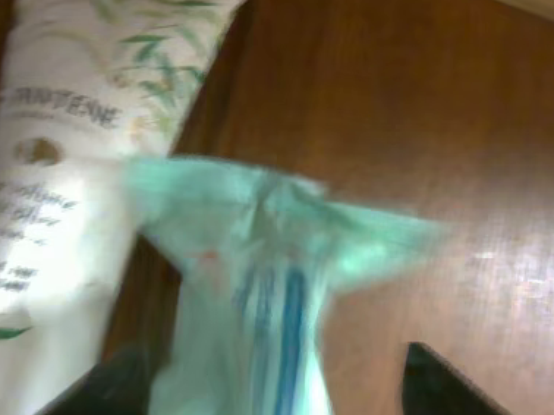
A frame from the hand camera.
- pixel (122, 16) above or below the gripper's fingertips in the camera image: Above.
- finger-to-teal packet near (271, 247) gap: 6.9 centimetres.
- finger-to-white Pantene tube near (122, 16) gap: 11.8 centimetres.
